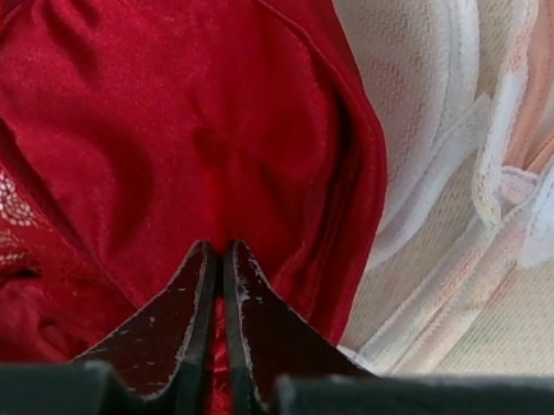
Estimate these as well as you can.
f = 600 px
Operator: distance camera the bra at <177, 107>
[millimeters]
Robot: Its depth is about 172 mm.
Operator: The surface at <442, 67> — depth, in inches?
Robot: Somewhere near 5.6 in.
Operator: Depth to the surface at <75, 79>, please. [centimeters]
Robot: Roughly 18.1 cm.
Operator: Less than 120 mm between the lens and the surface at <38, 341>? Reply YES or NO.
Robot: NO
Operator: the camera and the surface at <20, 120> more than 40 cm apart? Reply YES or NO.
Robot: NO
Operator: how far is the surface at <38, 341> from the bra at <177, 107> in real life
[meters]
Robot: roughly 0.098 m
